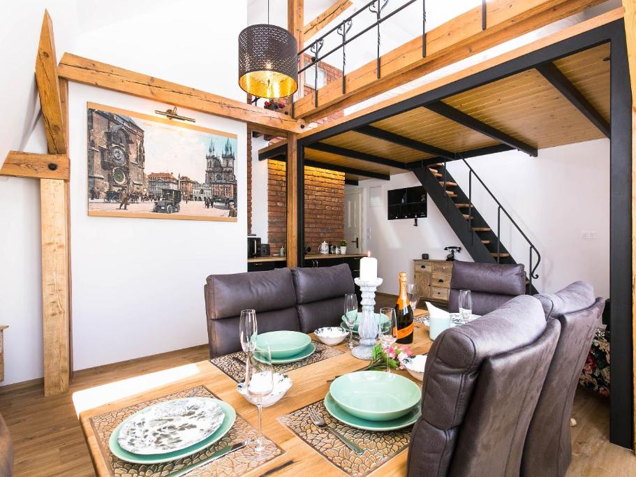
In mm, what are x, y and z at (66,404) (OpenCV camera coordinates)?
(-1863, 1235, 2600)

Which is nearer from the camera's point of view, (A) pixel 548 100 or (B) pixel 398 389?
(B) pixel 398 389

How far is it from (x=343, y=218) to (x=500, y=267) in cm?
500

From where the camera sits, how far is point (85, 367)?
3140mm

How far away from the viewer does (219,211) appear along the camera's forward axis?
3.85m

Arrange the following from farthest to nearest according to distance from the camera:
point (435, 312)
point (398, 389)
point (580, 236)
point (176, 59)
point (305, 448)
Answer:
1. point (580, 236)
2. point (176, 59)
3. point (435, 312)
4. point (398, 389)
5. point (305, 448)

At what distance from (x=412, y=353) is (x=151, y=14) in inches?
156

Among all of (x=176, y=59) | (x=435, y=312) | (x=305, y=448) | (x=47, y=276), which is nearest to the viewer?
(x=305, y=448)

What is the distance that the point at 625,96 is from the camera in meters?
1.85

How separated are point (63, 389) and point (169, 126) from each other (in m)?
2.51

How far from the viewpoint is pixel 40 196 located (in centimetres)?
293

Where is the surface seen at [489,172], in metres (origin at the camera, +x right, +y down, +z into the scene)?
(2.79, -1.06, 5.42)

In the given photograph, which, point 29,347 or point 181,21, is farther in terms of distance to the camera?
point 181,21

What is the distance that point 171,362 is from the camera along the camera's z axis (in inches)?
131

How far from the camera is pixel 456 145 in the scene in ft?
15.7

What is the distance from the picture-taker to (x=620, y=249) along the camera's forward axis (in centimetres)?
187

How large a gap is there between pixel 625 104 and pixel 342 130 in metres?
2.37

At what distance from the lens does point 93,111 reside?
3.15 m

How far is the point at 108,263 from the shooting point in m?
3.24

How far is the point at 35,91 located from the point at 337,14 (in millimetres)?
4855

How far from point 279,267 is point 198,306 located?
4.68ft

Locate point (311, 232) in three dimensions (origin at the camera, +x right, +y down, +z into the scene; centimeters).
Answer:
(-12, -11, 626)

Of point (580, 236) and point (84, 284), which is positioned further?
point (580, 236)
